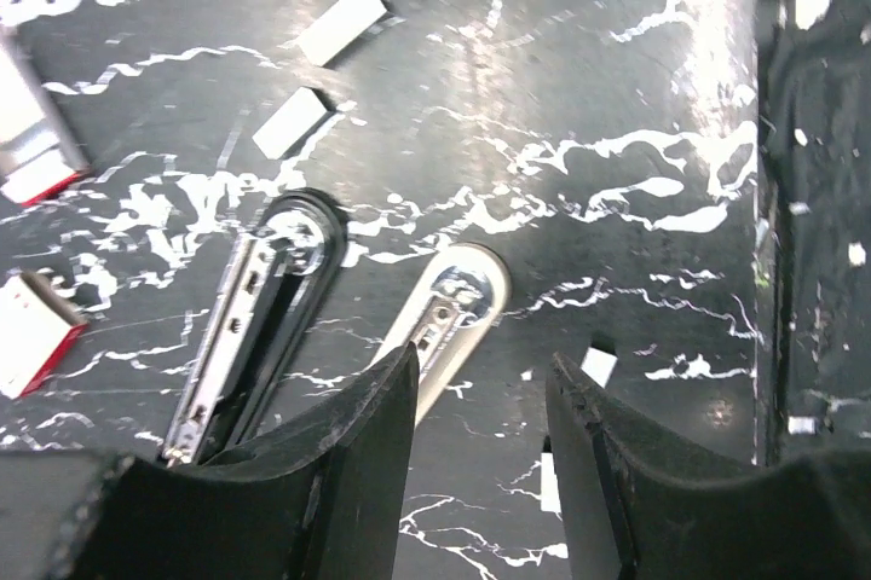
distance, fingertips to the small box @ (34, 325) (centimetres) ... 26.9
